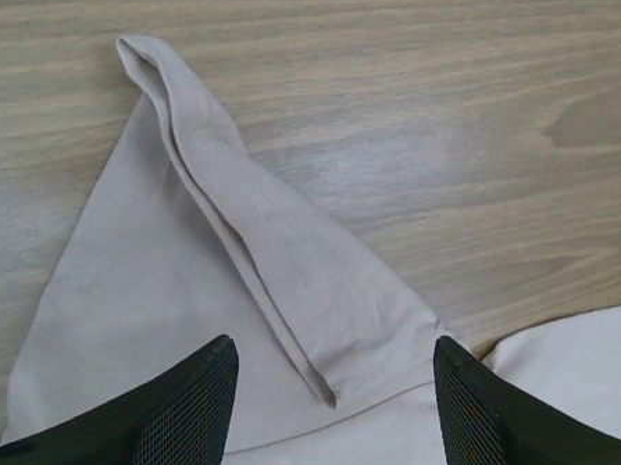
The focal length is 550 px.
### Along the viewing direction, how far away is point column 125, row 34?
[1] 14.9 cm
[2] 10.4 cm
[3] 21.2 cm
[3]

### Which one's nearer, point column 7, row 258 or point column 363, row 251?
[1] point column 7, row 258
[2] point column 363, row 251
[1]

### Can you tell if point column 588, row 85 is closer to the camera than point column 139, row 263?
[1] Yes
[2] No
[2]

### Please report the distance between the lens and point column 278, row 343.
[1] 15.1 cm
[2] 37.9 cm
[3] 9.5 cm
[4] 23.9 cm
[4]

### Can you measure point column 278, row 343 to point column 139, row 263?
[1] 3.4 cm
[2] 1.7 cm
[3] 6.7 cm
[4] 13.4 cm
[3]

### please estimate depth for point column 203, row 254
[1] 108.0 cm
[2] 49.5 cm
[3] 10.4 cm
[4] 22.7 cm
[4]

